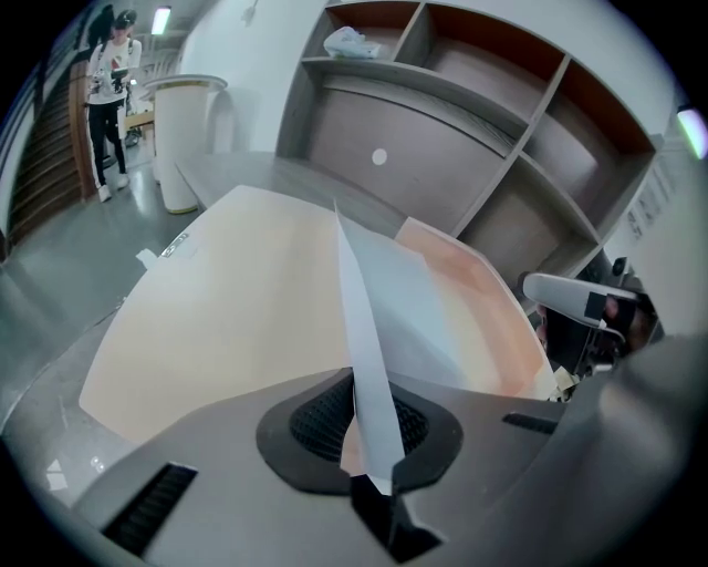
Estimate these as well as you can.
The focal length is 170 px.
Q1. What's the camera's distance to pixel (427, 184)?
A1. 40.4 cm.

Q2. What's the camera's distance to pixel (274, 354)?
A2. 11.0 cm.

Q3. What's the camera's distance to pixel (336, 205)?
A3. 34.5 cm.

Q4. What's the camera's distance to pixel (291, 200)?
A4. 24.9 cm.

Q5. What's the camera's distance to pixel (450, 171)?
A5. 35.2 cm.

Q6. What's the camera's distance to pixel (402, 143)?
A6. 38.0 cm.

